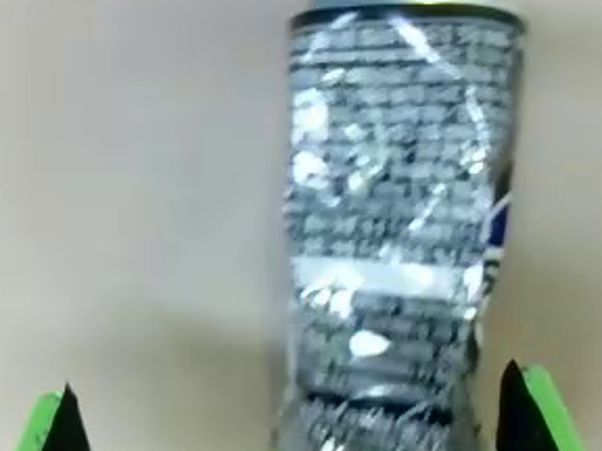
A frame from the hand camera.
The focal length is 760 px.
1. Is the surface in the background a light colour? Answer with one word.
Yes
2. Give the depth of pixel (x=506, y=32) relative to the camera. (Unit: millimeters) Answer in JSON.
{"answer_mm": 144}
3. Between pixel (x=153, y=431) and the crumpled silver-grey can at (x=402, y=272), what's closest to the camera? Answer in JSON.
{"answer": "crumpled silver-grey can at (x=402, y=272)"}
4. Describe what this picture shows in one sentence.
A crumpled, shiny silver-grey object covered in blurry lines of print, possibly a can or tube, is on a plain pale surface, with green-and-black gripper tips at the lower left and right.
5. depth from camera for pixel (x=207, y=255)
(Unit: millimeters) Answer in JSON.
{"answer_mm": 198}
